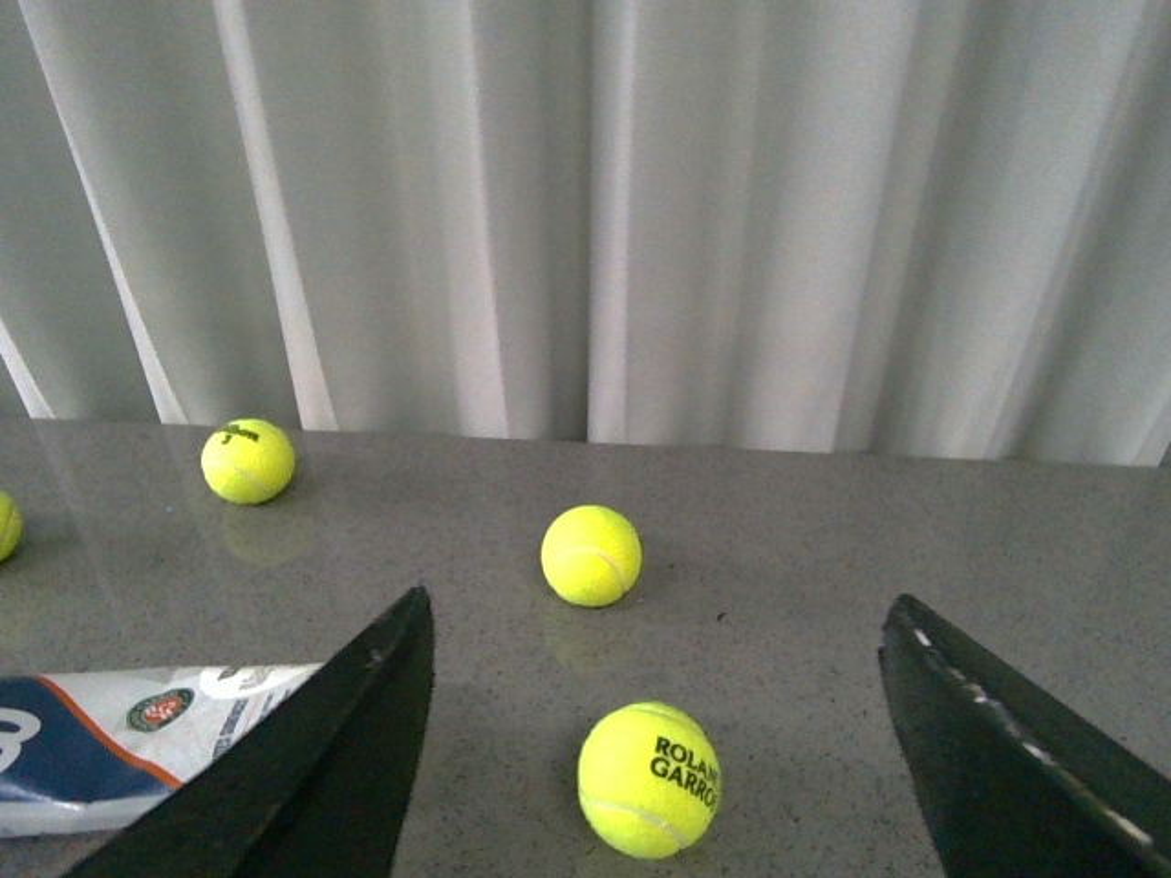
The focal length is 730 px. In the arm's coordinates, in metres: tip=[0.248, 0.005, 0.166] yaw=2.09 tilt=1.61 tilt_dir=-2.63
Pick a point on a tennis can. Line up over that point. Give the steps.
Tennis can: at (128, 741)
Going straight down, the gripper lands: below the picture
Error right in the picture: about -0.233 m
Error up in the picture: about 0.161 m
Picture right, in the arm's axes = (cos(yaw), sin(yaw)) = (cos(2.09), sin(2.09)) = (-0.496, 0.868)
Picture up, in the arm's axes = (-sin(yaw), cos(yaw)) = (-0.868, -0.496)
Move = error right * picture right + error up * picture up = -0.233 * (-0.496, 0.868) + 0.161 * (-0.868, -0.496) = (-0.024, -0.282) m
Target = tip + move = (0.248, 0.005) + (-0.024, -0.282) = (0.224, -0.277) m
Length of the move = sqrt((-0.024)^2 + (-0.282)^2) = 0.283 m
Lined up before moving (within 0.02 m)? 0.283 >= 0.02, so no
